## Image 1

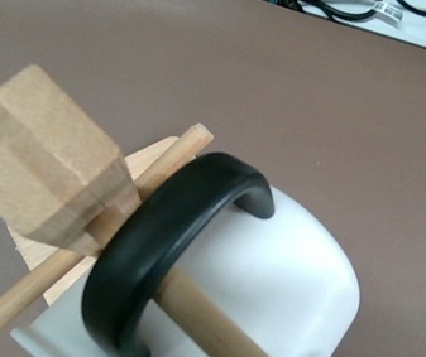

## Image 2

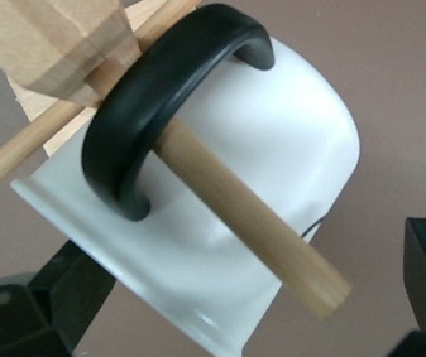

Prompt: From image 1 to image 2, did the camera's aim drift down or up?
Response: down

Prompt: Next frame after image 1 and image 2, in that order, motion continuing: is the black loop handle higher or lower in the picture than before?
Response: higher

